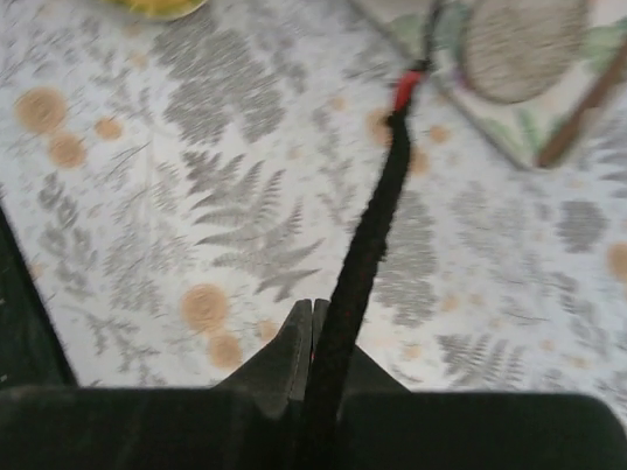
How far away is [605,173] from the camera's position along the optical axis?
486 millimetres

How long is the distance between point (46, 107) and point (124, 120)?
0.064m

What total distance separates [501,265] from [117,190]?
363 millimetres

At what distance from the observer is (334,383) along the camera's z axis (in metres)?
0.079

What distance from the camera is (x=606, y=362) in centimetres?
45.6

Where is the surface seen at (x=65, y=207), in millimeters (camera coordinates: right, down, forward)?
(-206, -23, 382)

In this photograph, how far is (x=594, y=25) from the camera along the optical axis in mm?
501

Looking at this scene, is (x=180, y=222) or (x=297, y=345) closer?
(x=297, y=345)

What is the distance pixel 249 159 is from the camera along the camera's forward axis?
0.417 metres

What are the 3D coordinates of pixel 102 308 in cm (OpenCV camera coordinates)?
(-17.5, 6.1, 37.7)

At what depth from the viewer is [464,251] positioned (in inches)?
17.46

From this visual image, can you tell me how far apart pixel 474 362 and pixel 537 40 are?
336mm

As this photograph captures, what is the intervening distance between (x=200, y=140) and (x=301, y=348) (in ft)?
1.127

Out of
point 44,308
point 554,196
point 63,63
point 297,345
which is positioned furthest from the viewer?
point 554,196

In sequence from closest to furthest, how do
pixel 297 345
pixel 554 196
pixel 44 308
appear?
pixel 297 345 < pixel 44 308 < pixel 554 196

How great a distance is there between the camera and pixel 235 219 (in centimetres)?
40.7

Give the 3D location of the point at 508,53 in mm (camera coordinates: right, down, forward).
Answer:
(198, -185, 467)

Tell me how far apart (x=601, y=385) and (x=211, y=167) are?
0.439 metres

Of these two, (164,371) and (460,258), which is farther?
(460,258)

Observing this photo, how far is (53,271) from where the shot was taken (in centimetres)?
37.4

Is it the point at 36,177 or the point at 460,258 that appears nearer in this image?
the point at 36,177

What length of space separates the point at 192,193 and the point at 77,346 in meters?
0.158

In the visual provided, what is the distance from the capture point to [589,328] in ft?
1.502
